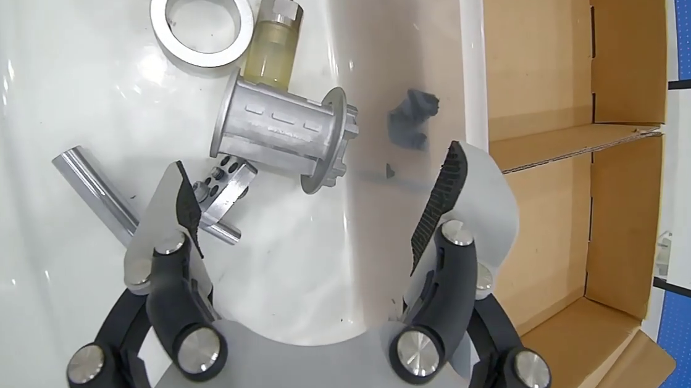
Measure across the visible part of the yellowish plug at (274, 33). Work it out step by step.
Physical span ≈ 2.3 cm
Edges: (254, 28), (298, 40)
Span in pixels = √((298 − 254)² + (40 − 28)²) = 46 px
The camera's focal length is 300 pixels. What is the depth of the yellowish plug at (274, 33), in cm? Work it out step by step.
Depth = focal length × physical span ÷ span in pixels = 300 × 2.3 ÷ 46 = 15.0 cm
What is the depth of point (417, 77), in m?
0.137
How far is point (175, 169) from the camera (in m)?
0.114
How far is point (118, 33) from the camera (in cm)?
14.5
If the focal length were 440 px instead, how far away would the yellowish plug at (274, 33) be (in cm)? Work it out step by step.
Depth = focal length × physical span ÷ span in pixels = 440 × 2.3 ÷ 46 = 22.0 cm
